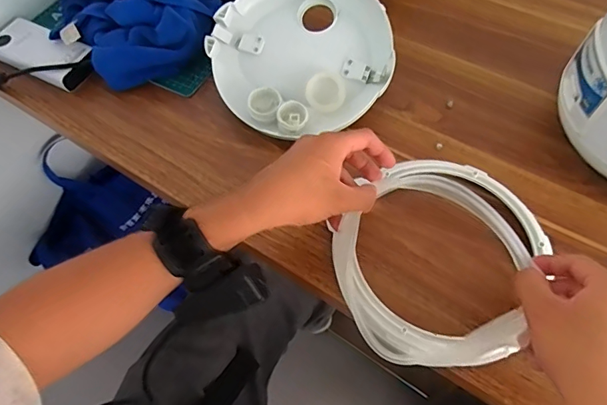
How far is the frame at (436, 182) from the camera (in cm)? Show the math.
Opposite edges: (331, 251), (552, 251)
Actual size: about 19.4 cm
Size in the image = 552 - 331 = 221 px
Focal length: about 430 px
Depth = focal length * actual size / size in the image = 430 * 19.4 / 221 = 37.7 cm
